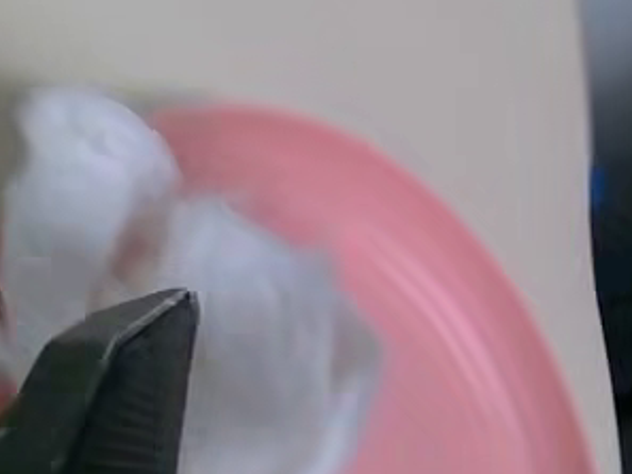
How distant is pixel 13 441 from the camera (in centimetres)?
6.5

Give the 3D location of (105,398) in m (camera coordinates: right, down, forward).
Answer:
(-0.018, 0.014, 0.071)

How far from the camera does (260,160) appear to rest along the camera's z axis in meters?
0.216

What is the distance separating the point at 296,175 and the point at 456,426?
0.297 feet

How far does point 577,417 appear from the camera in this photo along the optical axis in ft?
0.863

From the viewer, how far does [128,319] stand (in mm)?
83

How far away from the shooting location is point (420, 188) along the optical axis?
245 millimetres

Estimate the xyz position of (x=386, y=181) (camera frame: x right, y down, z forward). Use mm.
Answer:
(20, -16, 240)

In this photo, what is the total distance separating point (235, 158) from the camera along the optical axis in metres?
0.211

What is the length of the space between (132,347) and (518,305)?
7.97 inches

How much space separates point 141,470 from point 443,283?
18.1 cm

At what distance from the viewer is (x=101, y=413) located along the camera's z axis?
0.069 m

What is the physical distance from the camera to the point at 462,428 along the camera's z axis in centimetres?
25.0

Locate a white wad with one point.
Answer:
[256, 390]
